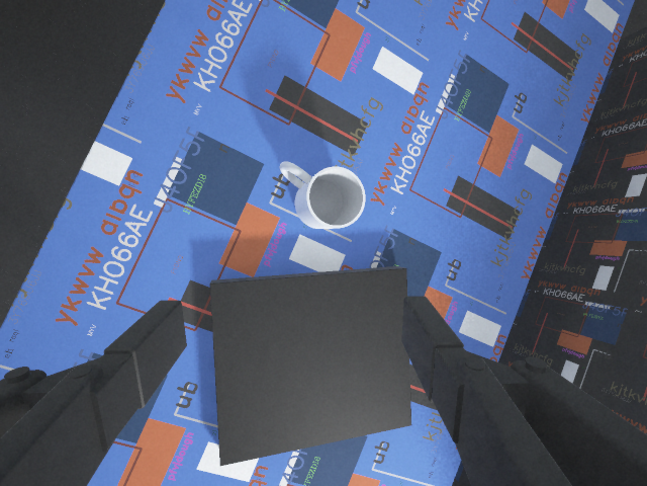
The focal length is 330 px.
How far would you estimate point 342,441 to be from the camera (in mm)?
452

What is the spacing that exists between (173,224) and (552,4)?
26.21 inches

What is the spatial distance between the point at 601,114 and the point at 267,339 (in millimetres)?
949

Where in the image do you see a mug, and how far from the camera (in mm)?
[327, 195], 432 mm

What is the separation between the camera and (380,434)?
46.6 centimetres

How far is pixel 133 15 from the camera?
3.694 feet

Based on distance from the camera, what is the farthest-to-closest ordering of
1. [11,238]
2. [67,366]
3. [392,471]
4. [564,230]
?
1. [11,238]
2. [564,230]
3. [392,471]
4. [67,366]

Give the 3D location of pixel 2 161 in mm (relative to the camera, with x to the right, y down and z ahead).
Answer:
(-1029, -261, 1044)

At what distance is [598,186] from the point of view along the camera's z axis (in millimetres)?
723

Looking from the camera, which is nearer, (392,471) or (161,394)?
(161,394)

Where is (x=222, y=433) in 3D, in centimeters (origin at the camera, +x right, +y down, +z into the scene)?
(-11.8, 22.4, 38.3)

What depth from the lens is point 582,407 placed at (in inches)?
2.64

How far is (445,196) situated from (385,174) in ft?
0.33

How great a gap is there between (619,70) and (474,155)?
65.4 centimetres

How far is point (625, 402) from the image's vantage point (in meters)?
0.53

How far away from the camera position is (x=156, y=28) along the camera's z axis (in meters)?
0.38

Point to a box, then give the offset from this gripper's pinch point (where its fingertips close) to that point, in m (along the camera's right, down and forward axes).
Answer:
(308,359), offset (-0.007, 0.115, 0.281)

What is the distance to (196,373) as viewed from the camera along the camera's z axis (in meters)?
0.40

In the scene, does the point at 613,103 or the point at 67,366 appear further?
the point at 613,103
